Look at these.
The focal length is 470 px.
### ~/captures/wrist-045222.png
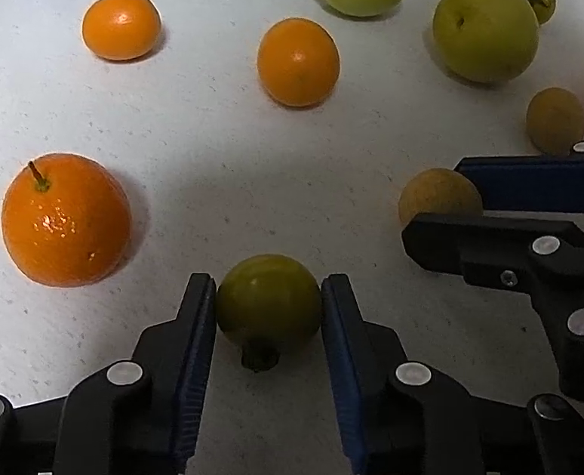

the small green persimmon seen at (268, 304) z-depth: 11.2 centimeters.
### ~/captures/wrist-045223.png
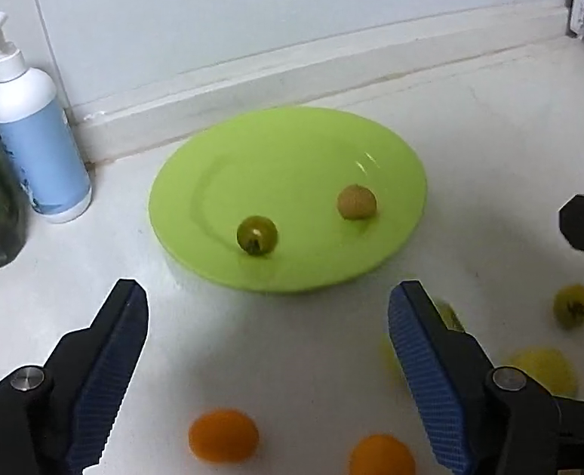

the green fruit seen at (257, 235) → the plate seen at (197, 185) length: 9.7 centimeters.
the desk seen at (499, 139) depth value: 42.1 centimeters.
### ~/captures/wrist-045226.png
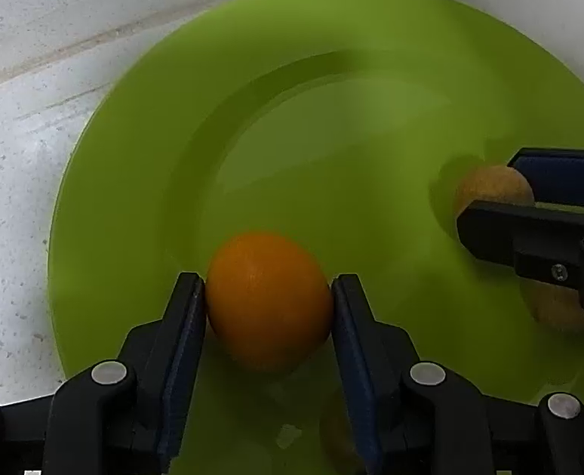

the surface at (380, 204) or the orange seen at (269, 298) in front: The orange seen at (269, 298).
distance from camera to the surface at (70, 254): 12.4 centimeters.
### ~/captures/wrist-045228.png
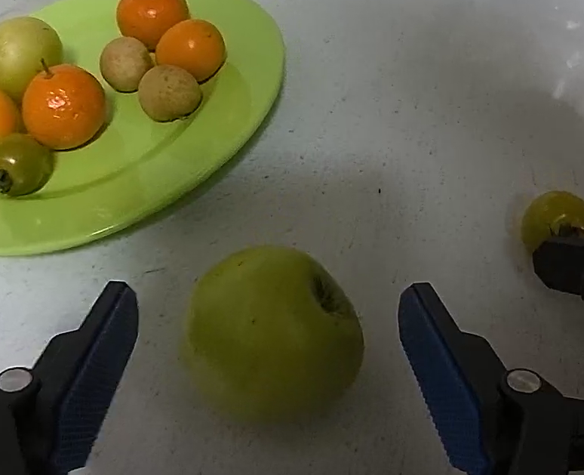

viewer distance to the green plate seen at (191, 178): 16.9 centimeters.
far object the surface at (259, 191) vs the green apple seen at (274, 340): The surface at (259, 191).
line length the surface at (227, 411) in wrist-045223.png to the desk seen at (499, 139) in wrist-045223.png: 35.7 centimeters.
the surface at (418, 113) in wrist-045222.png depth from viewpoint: 18.6 centimeters.
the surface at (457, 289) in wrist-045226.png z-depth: 14.7 centimeters.
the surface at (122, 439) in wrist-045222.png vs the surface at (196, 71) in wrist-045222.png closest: The surface at (122, 439) in wrist-045222.png.
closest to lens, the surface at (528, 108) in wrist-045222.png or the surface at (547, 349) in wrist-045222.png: The surface at (547, 349) in wrist-045222.png.
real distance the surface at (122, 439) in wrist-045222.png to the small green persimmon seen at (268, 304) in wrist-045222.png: 5.1 centimeters.
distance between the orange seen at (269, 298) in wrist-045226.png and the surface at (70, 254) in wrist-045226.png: 6.1 centimeters.
